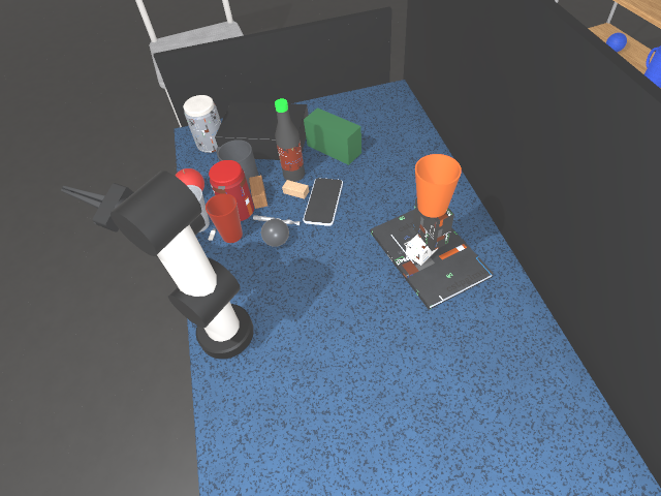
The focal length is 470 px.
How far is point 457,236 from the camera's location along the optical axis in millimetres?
1103

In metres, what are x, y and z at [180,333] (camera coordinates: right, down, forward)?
(-0.579, 0.328, 1.810)

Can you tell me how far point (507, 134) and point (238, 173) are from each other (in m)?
0.601

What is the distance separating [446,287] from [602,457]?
40.7 centimetres

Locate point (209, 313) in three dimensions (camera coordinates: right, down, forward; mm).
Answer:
(-216, 117, 835)

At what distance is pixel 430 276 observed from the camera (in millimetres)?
1040

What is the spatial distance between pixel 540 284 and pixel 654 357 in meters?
0.296

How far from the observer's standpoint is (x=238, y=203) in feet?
3.749

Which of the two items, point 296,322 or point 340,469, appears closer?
point 340,469

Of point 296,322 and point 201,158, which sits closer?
point 296,322

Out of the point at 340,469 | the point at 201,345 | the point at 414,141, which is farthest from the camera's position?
the point at 414,141

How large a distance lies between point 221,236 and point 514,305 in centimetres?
69.0

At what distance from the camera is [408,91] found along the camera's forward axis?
1.483 metres

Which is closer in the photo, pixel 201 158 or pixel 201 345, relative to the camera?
pixel 201 345

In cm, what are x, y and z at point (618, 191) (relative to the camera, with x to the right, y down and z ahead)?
(43.2, -8.5, 70.6)

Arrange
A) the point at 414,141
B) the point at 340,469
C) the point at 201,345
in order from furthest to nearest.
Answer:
1. the point at 414,141
2. the point at 201,345
3. the point at 340,469

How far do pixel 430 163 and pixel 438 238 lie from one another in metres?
0.164

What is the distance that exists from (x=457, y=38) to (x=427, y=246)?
19.51 inches

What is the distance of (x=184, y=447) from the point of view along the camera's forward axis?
5.077 feet

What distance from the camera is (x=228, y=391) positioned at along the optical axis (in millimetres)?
928

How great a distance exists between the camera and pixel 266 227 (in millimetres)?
1097

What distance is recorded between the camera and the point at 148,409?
1635 mm

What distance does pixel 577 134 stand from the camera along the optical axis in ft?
2.507
